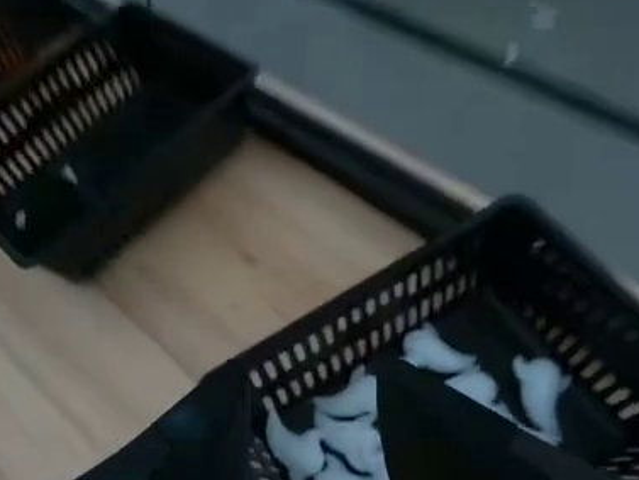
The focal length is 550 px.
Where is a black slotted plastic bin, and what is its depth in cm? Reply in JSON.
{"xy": [112, 126], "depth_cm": 34.8}
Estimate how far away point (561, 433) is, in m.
0.226
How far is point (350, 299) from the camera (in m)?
0.219
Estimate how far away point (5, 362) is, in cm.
28.7
